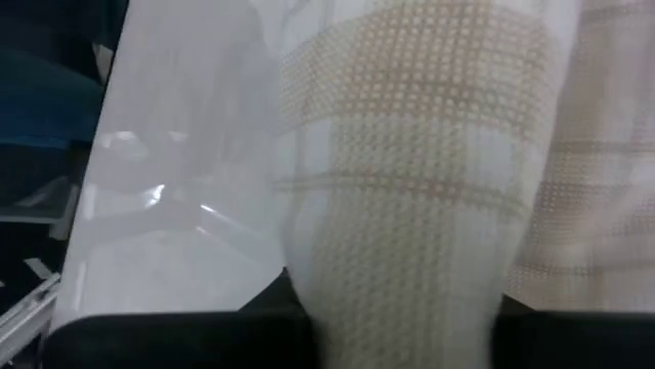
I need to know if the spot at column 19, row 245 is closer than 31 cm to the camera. no
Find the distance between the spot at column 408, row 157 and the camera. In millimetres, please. 77 mm or so.
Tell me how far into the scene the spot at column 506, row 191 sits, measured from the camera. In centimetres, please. Roughly 7.6 cm from the viewpoint.
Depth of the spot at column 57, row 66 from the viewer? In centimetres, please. 63.6 cm from the camera.
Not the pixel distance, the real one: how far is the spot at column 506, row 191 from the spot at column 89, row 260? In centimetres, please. 26.2 cm
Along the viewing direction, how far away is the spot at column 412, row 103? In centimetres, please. About 7.8 cm.
